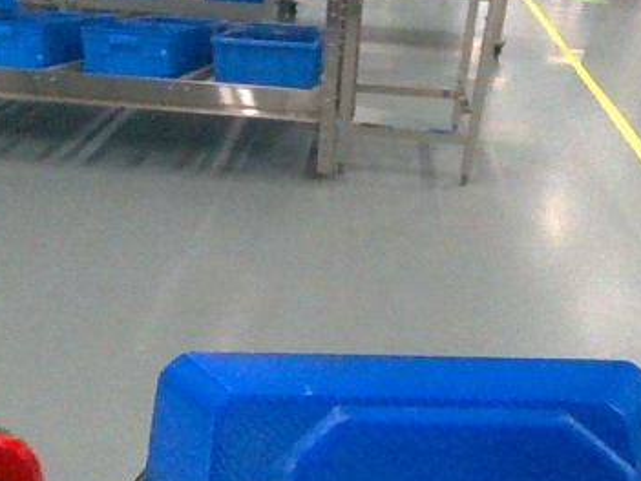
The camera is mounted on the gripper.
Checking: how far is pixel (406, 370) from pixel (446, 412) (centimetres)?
It's about 0.5 centimetres.
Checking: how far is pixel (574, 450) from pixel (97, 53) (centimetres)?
It's about 270.2 centimetres.
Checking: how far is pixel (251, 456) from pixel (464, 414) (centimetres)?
It's about 1.9 centimetres.
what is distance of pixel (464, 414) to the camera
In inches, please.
Somewhere near 2.5 inches.
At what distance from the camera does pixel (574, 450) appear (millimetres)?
It's 64 millimetres away.
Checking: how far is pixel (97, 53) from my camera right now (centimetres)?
Pixel (97, 53) sits about 256.5 centimetres away.
